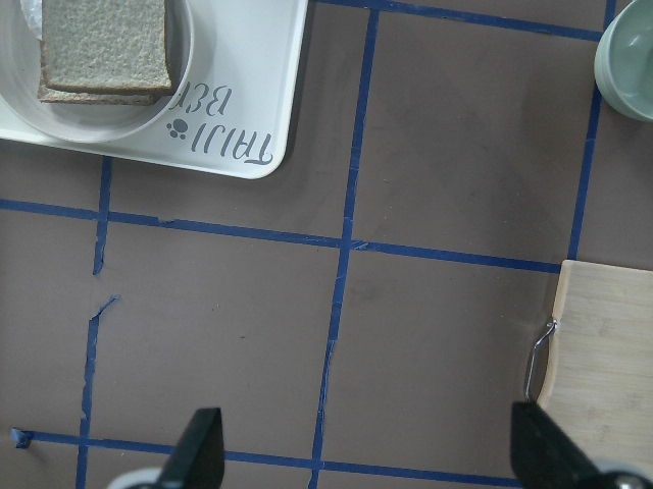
Q1. To get the tool pointing straight at the bread seen at (103,45), which way do I go and by how much? Tell me briefly.
A1. Shift it 21.2 cm to the left and 21.0 cm up.

Q2. how much further does the gripper need to advance to be level with the bread seen at (103,45)
Tell me briefly.
A2. 27.6 cm ahead.

